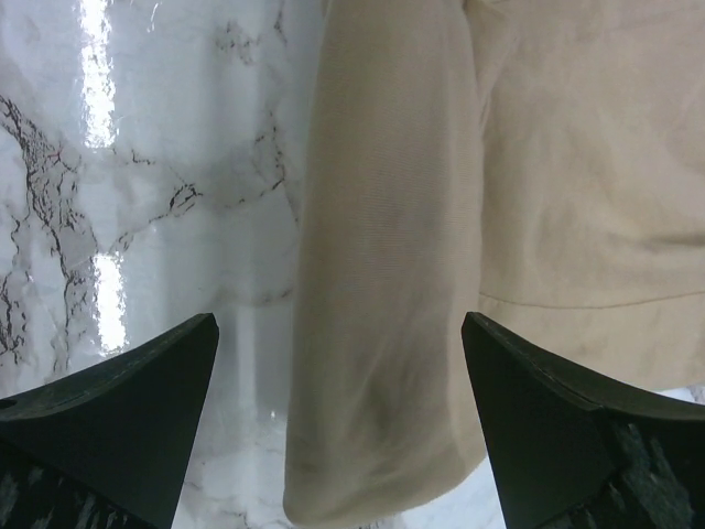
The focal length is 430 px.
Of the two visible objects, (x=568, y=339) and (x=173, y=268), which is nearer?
(x=173, y=268)

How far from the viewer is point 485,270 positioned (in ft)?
0.645

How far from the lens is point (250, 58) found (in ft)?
0.537

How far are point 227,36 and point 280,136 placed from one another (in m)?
0.040

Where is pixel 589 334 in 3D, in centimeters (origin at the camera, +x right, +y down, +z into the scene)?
(12.2, 3.5, 22.4)

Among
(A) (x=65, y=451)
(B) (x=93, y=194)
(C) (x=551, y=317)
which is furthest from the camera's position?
(C) (x=551, y=317)

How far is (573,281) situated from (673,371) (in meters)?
0.098

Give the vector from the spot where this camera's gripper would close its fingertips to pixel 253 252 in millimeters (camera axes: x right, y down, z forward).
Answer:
(-35, -25, 25)

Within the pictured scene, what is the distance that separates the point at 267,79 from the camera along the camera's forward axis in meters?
0.166

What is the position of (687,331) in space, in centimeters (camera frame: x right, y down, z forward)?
(19.0, 3.7, 24.5)

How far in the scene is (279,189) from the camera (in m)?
0.173

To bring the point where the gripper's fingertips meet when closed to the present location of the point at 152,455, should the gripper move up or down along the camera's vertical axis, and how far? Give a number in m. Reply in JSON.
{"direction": "down", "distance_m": 0.026}

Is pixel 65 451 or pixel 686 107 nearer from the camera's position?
pixel 65 451

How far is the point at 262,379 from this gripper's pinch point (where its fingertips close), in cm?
5.4

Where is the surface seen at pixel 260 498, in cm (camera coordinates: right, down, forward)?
(-4.2, 10.2, 18.9)

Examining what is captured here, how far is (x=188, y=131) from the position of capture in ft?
0.530

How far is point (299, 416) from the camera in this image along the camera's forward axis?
0.451 feet

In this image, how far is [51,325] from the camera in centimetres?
15.8

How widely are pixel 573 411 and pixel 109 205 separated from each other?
0.525 ft

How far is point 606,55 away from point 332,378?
0.193 metres

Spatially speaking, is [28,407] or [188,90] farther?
[188,90]

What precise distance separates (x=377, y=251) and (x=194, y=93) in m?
0.097

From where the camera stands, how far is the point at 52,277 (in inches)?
6.13

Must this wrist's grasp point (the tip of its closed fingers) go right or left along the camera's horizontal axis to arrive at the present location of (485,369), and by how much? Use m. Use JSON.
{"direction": "right", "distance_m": 0.044}

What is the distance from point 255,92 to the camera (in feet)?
0.544

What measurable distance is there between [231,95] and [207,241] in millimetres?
57

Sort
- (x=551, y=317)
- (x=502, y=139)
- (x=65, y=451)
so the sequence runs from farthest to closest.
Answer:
1. (x=551, y=317)
2. (x=502, y=139)
3. (x=65, y=451)
